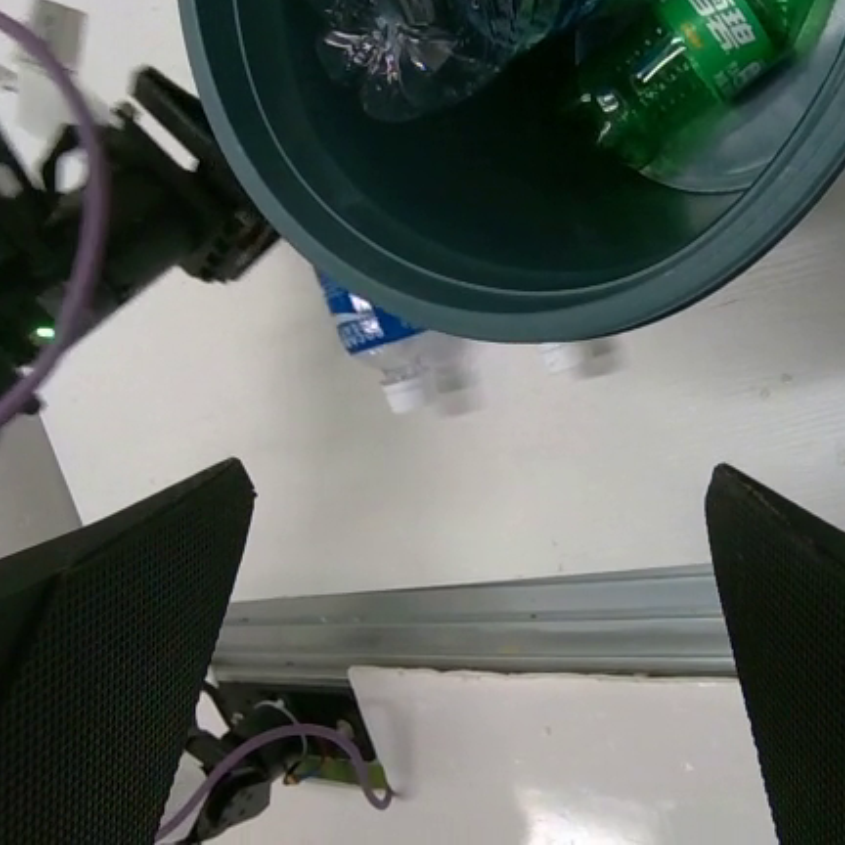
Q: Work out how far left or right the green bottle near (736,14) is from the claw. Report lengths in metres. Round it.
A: 0.11 to the right
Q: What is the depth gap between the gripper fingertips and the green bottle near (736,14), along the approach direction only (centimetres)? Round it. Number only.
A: 27
